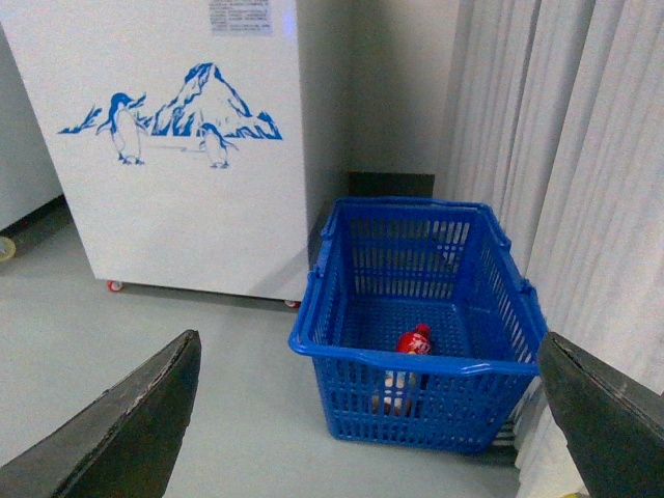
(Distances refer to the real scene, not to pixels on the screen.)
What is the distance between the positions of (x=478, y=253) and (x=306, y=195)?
0.353 metres

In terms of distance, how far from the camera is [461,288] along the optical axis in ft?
2.863

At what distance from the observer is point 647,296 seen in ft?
1.198

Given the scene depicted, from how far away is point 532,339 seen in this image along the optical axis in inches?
19.94

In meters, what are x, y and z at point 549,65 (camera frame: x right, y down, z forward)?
(0.282, -0.244, 0.532)

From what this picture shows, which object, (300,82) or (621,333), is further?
(300,82)

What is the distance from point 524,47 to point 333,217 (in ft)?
1.363

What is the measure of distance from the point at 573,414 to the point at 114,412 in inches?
3.58

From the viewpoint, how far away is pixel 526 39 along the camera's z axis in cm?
61.0

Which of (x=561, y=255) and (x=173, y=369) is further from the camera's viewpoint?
(x=561, y=255)

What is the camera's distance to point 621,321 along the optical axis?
39.6 centimetres

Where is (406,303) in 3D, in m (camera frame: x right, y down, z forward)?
(0.161, 0.108, 0.902)

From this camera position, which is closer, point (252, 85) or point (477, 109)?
point (252, 85)

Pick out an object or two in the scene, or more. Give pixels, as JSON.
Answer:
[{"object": "blue basket", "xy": [415, 367]}]

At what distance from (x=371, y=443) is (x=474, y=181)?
623 millimetres

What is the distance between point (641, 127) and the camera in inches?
14.07

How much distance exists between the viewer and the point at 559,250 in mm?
514

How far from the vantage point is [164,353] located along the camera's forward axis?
0.088 meters
